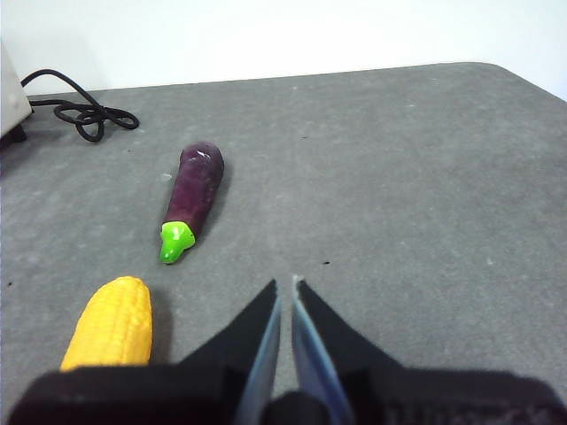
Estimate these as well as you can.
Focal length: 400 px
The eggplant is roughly 3.6 cm across.
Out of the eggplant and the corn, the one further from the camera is the eggplant.
